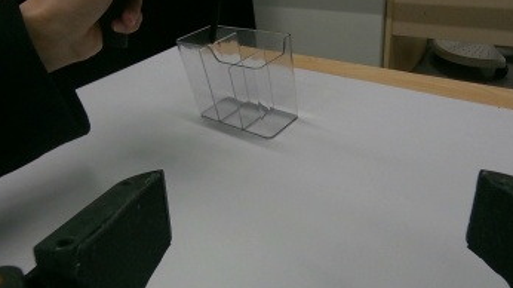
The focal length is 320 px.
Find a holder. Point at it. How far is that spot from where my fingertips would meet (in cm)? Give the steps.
Where the fingertips would meet: pixel (314, 180), depth ≈ 11.2 cm
Holder: pixel (242, 79), depth ≈ 33.4 cm
Ahead = object depth - fingertip depth = 33.4 - 11.2 = 22.2 cm
Right of the fingertips ≈ -5.7 cm
Down from the fingertips ≈ -9.1 cm
Straight-line distance = √(ahead² + right² + down²) = √(22.2² + (-5.7)² + (-9.1)²) = 24.7 cm
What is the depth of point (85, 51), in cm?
29.4
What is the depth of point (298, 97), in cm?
44.2
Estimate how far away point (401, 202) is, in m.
0.27
